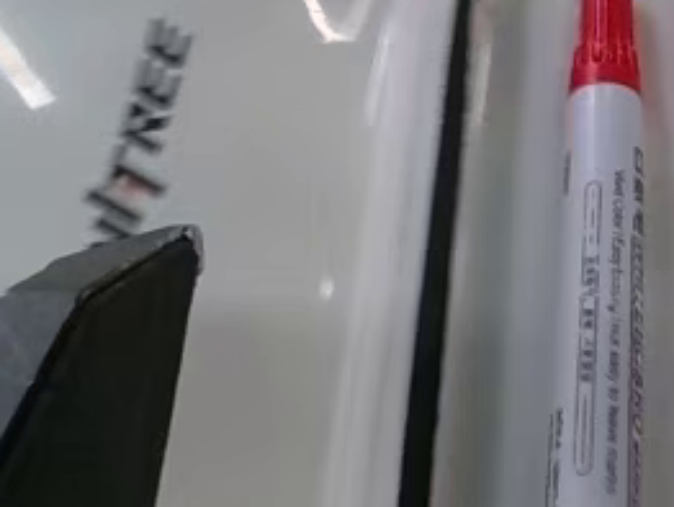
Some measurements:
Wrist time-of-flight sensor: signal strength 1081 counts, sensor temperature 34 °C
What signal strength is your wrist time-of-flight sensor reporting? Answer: The sensor is reporting a signal strength of 1081 counts.
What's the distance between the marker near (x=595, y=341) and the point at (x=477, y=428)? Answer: 2.4 cm
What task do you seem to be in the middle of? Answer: Possibly reaching for a marker
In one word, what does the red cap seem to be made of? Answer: Plastic
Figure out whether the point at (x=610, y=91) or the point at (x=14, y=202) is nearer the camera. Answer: The point at (x=14, y=202)
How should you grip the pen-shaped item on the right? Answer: Gently, across its barrel
